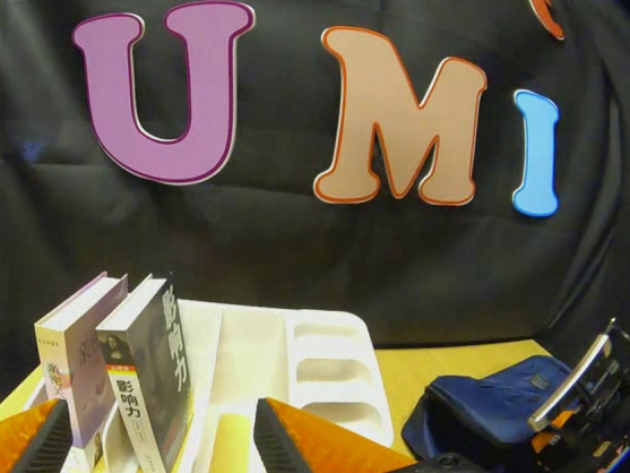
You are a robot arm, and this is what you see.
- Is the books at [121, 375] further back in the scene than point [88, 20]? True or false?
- false
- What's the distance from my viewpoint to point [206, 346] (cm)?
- Its depth is about 42.4 cm.
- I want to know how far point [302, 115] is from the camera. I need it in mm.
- Roughly 493 mm.
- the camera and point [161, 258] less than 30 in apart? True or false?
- true
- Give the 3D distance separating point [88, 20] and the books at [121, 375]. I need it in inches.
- It comes to 21.0 in.
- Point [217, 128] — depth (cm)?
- I'd estimate 46.2 cm.
